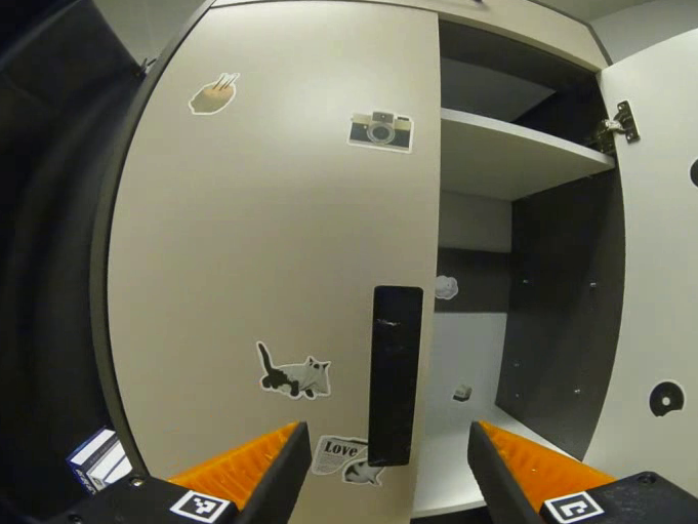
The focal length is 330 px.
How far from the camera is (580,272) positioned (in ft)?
1.182

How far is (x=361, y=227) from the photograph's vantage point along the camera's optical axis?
0.223 meters

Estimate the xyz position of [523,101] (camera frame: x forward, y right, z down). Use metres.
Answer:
(0.431, 0.278, -0.314)

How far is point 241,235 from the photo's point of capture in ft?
0.705

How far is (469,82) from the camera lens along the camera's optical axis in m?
0.410

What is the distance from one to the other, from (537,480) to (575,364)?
1.221 feet

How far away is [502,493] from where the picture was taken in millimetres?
75

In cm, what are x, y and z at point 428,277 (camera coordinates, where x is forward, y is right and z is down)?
(22.3, 5.6, 1.2)

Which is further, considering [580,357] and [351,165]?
[580,357]

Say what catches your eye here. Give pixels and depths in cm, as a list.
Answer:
- white shelf (506, 156): 33.9 cm
- cat (293, 374): 21.6 cm
- black vertical handle (396, 374): 18.2 cm

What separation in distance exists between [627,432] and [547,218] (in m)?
0.368

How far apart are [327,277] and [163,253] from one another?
4.75 inches

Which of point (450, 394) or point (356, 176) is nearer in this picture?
point (356, 176)

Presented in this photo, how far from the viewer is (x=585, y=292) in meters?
0.346

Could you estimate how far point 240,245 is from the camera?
21.5cm

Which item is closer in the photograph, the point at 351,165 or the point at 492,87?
the point at 351,165

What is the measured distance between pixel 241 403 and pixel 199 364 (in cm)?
4.4

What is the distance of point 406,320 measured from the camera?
183 mm
